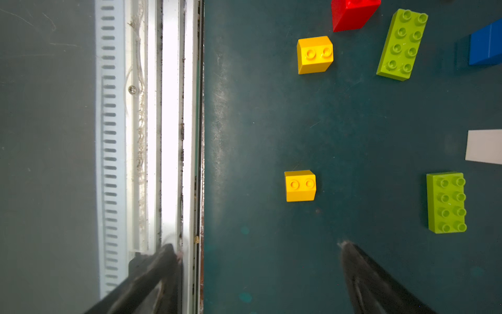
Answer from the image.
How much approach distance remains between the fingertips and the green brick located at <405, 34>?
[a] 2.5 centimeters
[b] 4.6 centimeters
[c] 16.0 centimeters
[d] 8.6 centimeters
[c]
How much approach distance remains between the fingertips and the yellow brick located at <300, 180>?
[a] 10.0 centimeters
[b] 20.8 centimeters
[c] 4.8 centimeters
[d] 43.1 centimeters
[a]
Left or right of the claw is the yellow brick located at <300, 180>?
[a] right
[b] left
[a]
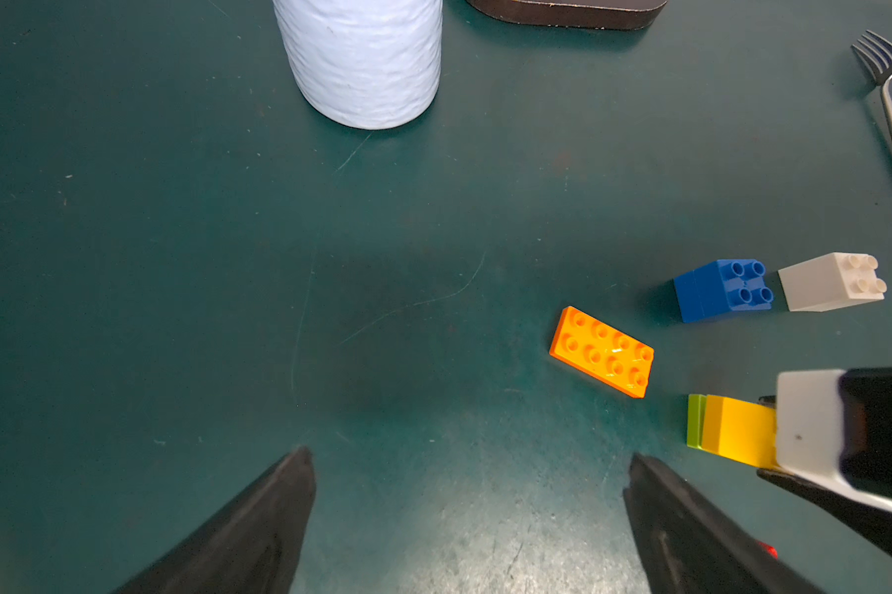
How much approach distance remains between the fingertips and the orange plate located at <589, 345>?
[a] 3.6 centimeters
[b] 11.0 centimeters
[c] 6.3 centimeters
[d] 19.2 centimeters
[b]
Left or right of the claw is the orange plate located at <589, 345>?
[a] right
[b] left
[a]
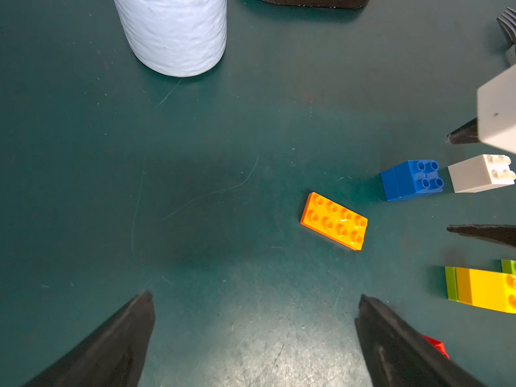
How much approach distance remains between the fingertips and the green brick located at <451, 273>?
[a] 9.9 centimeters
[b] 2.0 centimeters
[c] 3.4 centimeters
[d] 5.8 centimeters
[a]
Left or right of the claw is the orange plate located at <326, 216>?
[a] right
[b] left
[a]
